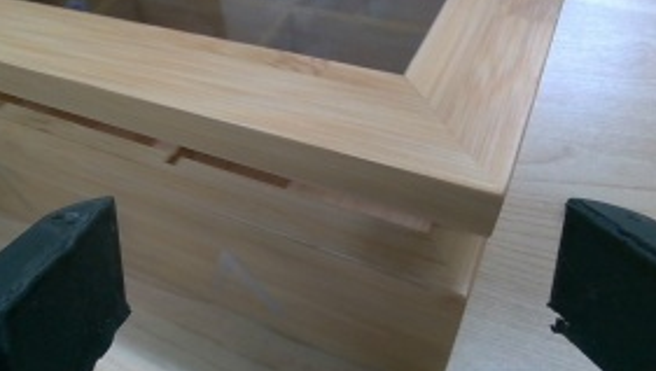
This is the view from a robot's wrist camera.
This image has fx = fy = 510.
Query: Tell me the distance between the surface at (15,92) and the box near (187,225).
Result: 0.057 metres
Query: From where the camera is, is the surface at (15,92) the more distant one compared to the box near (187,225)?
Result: nope
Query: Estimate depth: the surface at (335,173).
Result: 0.093 metres
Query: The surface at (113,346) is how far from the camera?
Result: 0.182 metres
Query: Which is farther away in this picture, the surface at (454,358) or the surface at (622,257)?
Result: the surface at (454,358)
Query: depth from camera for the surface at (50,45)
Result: 0.117 metres
